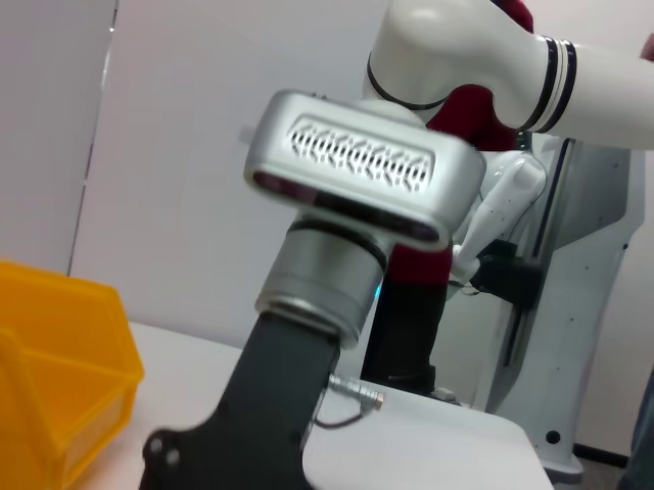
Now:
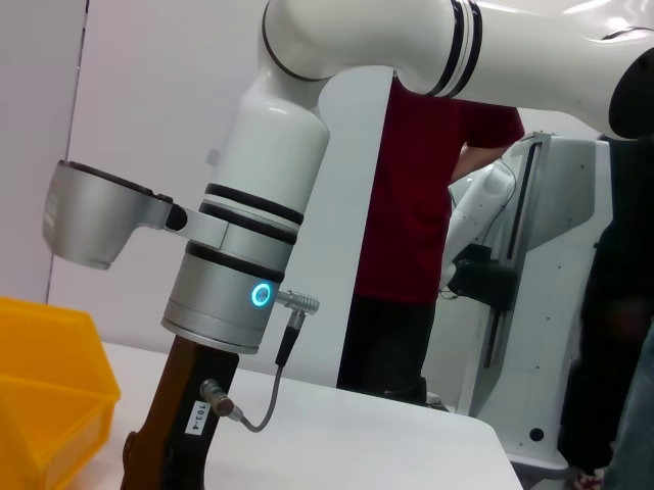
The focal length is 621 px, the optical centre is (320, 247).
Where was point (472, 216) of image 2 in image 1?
[500, 211]
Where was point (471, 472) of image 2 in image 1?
[504, 475]
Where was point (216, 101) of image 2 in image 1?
[251, 76]
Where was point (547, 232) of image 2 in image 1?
[576, 231]
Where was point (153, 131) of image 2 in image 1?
[185, 104]
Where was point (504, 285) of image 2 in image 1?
[528, 282]
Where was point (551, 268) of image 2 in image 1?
[578, 269]
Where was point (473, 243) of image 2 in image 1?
[499, 239]
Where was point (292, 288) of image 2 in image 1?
hidden
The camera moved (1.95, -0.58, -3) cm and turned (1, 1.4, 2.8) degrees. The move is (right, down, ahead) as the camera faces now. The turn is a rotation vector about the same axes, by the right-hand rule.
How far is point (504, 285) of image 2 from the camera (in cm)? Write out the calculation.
Same point in image 1: (528, 282)
Lens distortion: small
With the camera's turn undone = (528, 282) rotated by (-1, -1.4, -2.8) degrees = (513, 283)
Disparity in x = 513 - 504 = 9 px, too small to triangulate
Depth ≈ 196.6 cm
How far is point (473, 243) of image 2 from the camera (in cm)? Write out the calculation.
Same point in image 1: (499, 239)
Lens distortion: small
With the camera's turn undone = (499, 239) rotated by (-1, -1.4, -2.8) degrees = (482, 242)
Disparity in x = 482 - 473 = 9 px, too small to triangulate
Depth ≈ 195.9 cm
